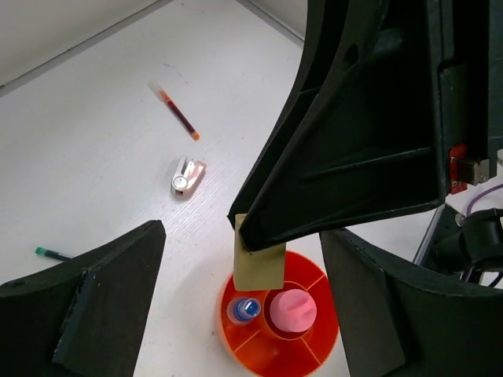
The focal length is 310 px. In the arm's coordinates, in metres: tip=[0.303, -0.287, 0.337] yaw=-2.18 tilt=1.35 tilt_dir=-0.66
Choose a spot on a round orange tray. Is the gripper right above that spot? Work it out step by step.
Round orange tray: pixel (310, 357)
Going straight down, the gripper lands at: (241, 226)
Gap right in the picture ≈ 0.125 m
Gap up in the picture ≈ -0.067 m
Picture right, in the arm's axes = (cos(yaw), sin(yaw)) = (cos(-2.18), sin(-2.18)) = (-0.572, -0.820)
Picture up, in the arm's axes = (-sin(yaw), cos(yaw)) = (0.820, -0.572)
Move = gap right × picture right + gap up × picture up = 0.125 × (-0.572, -0.820) + (-0.067) × (0.820, -0.572) = (-0.126, -0.064) m
Target = tip + move = (0.303, -0.287) + (-0.126, -0.064) = (0.177, -0.351) m
Length of the move = √((-0.126)² + (-0.064)²) = 0.141 m
Lined up (within 0.02 m)? 0.141 ≥ 0.02, so no
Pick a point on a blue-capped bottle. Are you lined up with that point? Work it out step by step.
Blue-capped bottle: pixel (245, 309)
Going straight down, the gripper lands at: (241, 226)
Gap right in the picture ≈ 0.035 m
Gap up in the picture ≈ -0.022 m
Picture right, in the arm's axes = (cos(yaw), sin(yaw)) = (cos(-2.18), sin(-2.18)) = (-0.572, -0.820)
Picture up, in the arm's axes = (-sin(yaw), cos(yaw)) = (0.820, -0.572)
Move = gap right × picture right + gap up × picture up = 0.035 × (-0.572, -0.820) + (-0.022) × (0.820, -0.572) = (-0.038, -0.016) m
Target = tip + move = (0.303, -0.287) + (-0.038, -0.016) = (0.265, -0.303) m
Length of the move = √((-0.038)² + (-0.016)²) = 0.041 m
Lined up (within 0.02 m)? 0.041 ≥ 0.02, so no
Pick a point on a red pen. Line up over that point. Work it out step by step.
Red pen: pixel (177, 114)
Going straight down, the gripper lands at: (241, 226)
Gap right in the picture ≈ -0.066 m
Gap up in the picture ≈ 0.313 m
Picture right, in the arm's axes = (cos(yaw), sin(yaw)) = (cos(-2.18), sin(-2.18)) = (-0.572, -0.820)
Picture up, in the arm's axes = (-sin(yaw), cos(yaw)) = (0.820, -0.572)
Move = gap right × picture right + gap up × picture up = -0.066 × (-0.572, -0.820) + 0.313 × (0.820, -0.572) = (0.294, -0.125) m
Target = tip + move = (0.303, -0.287) + (0.294, -0.125) = (0.597, -0.412) m
Length of the move = √(0.294² + (-0.125)²) = 0.319 m
Lined up already (within 0.02 m)? 0.319 ≥ 0.02, so no
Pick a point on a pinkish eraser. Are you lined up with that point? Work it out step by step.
Pinkish eraser: pixel (293, 311)
Going straight down, the gripper lands at: (241, 226)
Gap right in the picture ≈ 0.083 m
Gap up in the picture ≈ -0.023 m
Picture right, in the arm's axes = (cos(yaw), sin(yaw)) = (cos(-2.18), sin(-2.18)) = (-0.572, -0.820)
Picture up, in the arm's axes = (-sin(yaw), cos(yaw)) = (0.820, -0.572)
Move = gap right × picture right + gap up × picture up = 0.083 × (-0.572, -0.820) + (-0.023) × (0.820, -0.572) = (-0.066, -0.055) m
Target = tip + move = (0.303, -0.287) + (-0.066, -0.055) = (0.237, -0.342) m
Length of the move = √((-0.066)² + (-0.055)²) = 0.086 m
Lined up (within 0.02 m)? 0.086 ≥ 0.02, so no
